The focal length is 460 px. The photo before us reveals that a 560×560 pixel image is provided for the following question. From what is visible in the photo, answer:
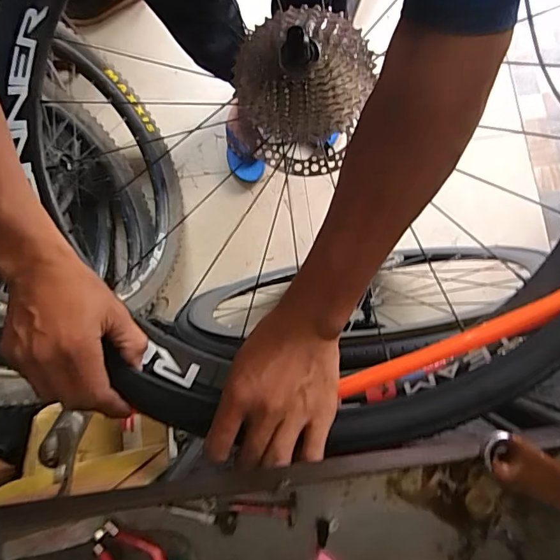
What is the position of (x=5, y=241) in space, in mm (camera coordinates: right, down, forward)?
(-224, -35, 381)

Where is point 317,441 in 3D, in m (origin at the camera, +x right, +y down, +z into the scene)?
(0.029, 0.117, 0.360)

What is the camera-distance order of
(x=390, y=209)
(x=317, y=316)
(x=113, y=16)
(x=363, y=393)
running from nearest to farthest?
(x=390, y=209) < (x=317, y=316) < (x=363, y=393) < (x=113, y=16)

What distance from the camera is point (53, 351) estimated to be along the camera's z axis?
0.38m

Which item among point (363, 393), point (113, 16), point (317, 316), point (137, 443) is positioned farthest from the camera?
point (113, 16)

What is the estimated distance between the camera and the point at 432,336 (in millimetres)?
517

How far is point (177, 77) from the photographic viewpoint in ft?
3.91

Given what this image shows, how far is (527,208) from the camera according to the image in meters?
1.16

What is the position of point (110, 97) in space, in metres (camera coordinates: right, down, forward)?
(-0.403, -0.443, 1.062)

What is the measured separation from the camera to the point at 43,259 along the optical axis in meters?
0.39

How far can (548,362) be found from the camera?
15.14 inches

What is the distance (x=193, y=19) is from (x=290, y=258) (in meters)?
0.64

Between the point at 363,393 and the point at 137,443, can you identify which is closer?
the point at 363,393

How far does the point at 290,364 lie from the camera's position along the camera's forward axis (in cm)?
36.6

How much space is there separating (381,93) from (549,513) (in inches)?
11.80

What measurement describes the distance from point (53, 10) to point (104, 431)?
573 mm

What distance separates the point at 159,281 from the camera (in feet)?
3.46

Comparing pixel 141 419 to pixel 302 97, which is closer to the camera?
pixel 302 97

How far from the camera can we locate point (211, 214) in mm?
1196

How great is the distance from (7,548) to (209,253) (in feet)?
2.96

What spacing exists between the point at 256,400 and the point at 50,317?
17.9cm

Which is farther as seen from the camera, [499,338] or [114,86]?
[114,86]

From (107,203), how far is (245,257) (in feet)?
1.21
